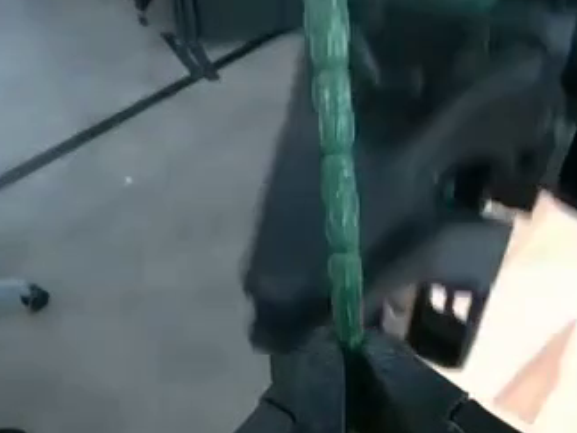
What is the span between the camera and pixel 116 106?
84.41 inches

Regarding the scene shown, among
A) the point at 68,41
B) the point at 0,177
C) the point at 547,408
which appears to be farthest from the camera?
the point at 68,41

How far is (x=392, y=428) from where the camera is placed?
7.3cm

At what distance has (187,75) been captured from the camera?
230.4 cm

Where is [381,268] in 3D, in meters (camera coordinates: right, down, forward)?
(0.019, 0.011, 0.116)

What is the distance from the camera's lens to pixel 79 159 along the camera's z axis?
6.281 feet

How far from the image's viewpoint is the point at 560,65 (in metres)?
0.133

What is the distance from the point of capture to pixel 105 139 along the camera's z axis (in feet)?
6.531

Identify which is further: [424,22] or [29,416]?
[29,416]

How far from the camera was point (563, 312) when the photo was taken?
467 mm

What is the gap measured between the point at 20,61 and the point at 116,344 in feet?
5.012

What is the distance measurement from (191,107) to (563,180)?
2.062 m

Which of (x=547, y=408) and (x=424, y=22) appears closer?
(x=424, y=22)

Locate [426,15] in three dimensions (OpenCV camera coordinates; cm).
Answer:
(3.0, -4.3, 12.6)

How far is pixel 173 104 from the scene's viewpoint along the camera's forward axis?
2160 millimetres

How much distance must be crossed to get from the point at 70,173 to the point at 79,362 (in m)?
0.735

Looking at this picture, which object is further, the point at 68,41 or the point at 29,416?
the point at 68,41

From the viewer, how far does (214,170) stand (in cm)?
186.6

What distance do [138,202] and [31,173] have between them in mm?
392

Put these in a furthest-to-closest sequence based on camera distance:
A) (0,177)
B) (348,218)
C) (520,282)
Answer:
(0,177), (520,282), (348,218)

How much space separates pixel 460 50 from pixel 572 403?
37.1 centimetres

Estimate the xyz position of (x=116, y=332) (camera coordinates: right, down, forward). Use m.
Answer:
(-0.418, 0.283, 1.398)
